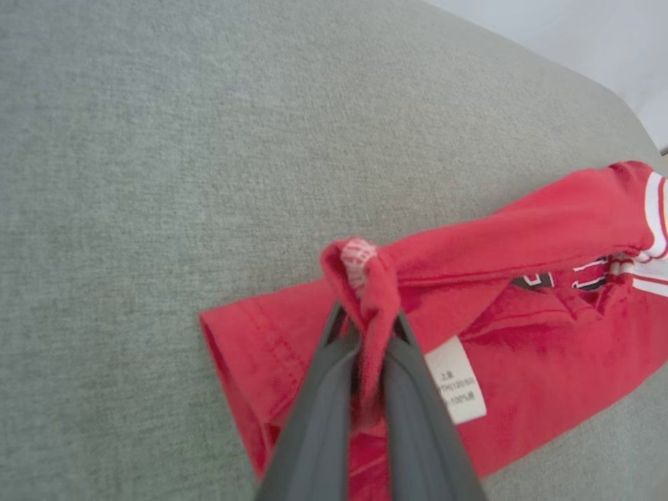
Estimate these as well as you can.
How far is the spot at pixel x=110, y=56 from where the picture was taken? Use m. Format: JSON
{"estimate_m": 0.151}
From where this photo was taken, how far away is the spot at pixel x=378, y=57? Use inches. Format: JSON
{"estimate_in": 9.2}
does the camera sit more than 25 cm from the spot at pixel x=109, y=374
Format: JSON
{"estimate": false}
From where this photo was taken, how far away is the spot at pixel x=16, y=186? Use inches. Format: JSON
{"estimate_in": 4.6}
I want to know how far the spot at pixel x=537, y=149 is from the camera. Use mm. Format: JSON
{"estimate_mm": 276}
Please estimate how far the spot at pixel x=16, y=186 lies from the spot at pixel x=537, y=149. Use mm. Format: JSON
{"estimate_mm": 325}
